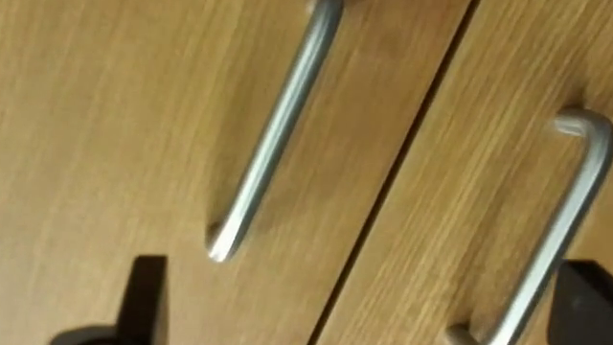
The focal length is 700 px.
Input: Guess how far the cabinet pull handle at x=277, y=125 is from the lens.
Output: about 233 millimetres
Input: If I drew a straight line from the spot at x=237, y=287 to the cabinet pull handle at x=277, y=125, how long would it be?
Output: about 73 millimetres
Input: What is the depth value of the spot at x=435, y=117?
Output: about 274 millimetres
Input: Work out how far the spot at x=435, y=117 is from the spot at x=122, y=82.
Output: about 118 millimetres
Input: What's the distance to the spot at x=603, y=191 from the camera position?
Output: about 287 millimetres
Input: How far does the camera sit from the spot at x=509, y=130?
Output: about 279 millimetres
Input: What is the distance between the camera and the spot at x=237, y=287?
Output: about 271 millimetres
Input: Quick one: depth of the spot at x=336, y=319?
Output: about 278 millimetres
